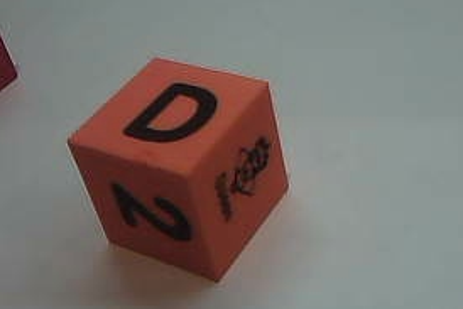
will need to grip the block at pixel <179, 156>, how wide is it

about 70 mm

